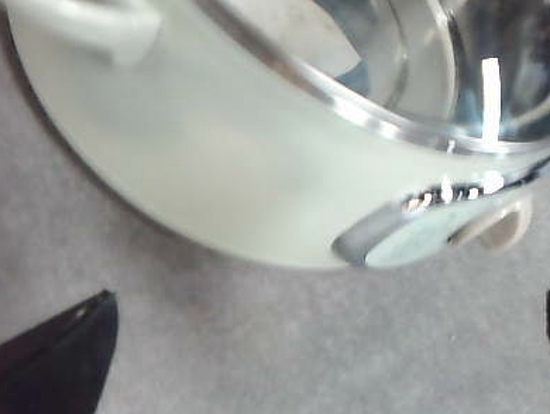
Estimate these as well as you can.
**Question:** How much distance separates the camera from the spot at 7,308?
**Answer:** Approximately 25.7cm.

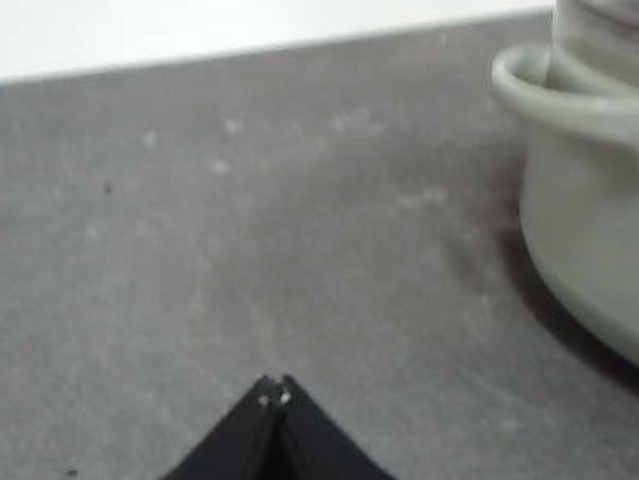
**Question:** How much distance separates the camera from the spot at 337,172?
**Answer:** Approximately 48.0cm.

